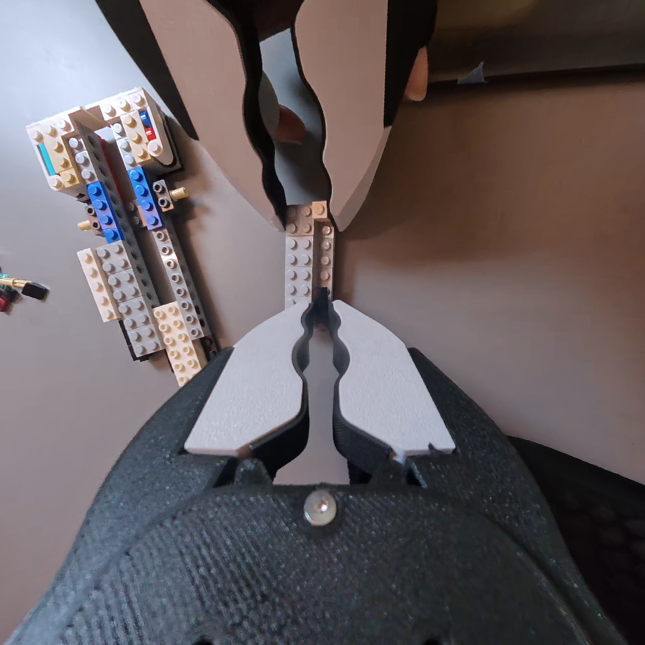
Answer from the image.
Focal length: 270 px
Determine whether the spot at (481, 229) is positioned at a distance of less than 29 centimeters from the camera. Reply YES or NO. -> YES
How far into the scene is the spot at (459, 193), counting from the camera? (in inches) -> Its depth is about 6.1 inches.
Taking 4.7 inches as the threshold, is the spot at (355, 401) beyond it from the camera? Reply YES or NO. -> NO
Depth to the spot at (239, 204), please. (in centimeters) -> Its depth is about 16.0 centimeters.
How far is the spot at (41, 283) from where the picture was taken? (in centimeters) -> Approximately 16.8 centimeters.
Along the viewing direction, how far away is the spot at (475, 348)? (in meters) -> Approximately 0.165 meters.
